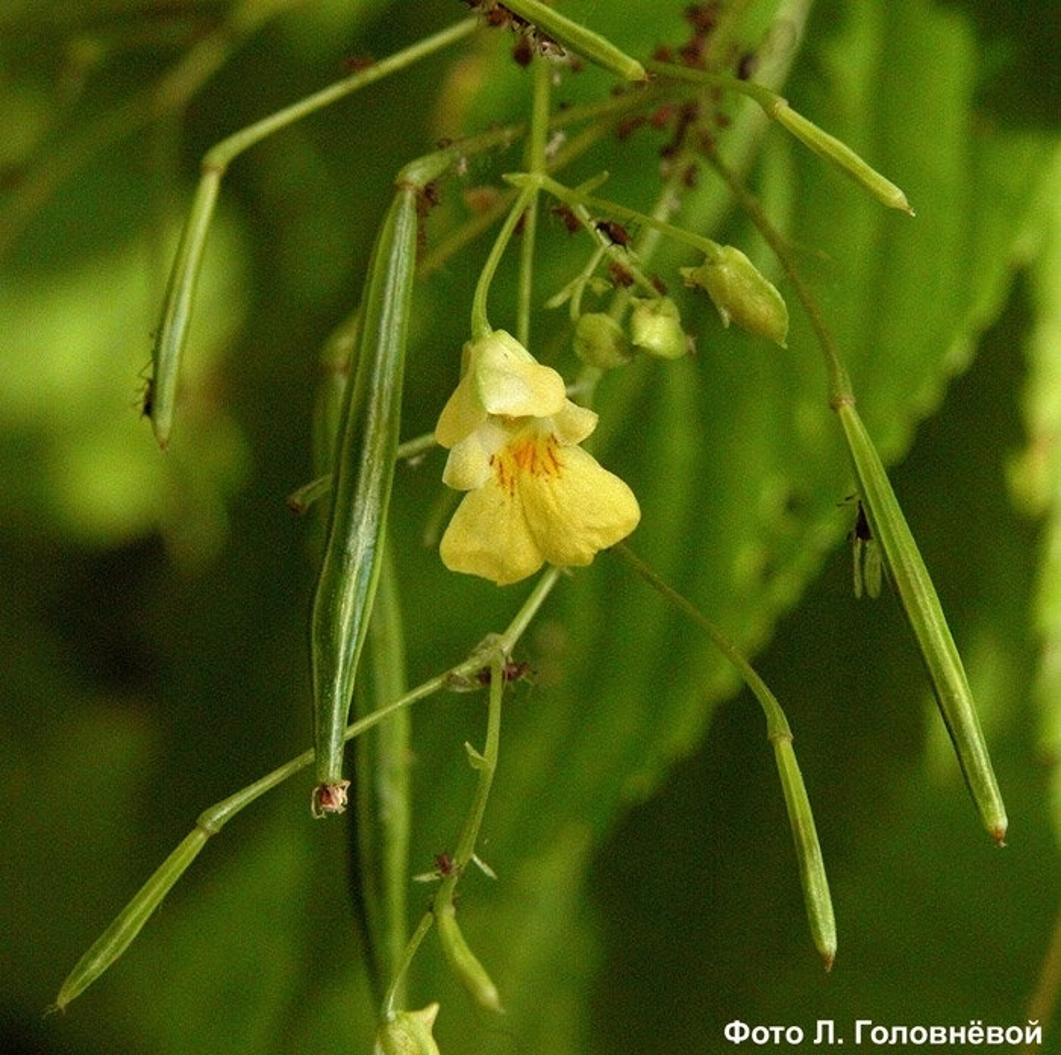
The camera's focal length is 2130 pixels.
The picture puts the spot at pixel (813, 541) at a depth of 5 in.
The distance between the lens and the drooping seed pod located at (361, 490) is 4 in.
In this image, the depth of the flower petal located at (576, 508) is roughly 4 in.
The picture puts the flower bud located at (741, 294) at a depth of 4 in.
From where the picture was taken, the small insect on stem located at (866, 557) is about 4 in away.
The z-distance from the camera to the yellow flower is 4 in.
In camera coordinates, the spot at pixel (713, 473) has a depth of 5 in.
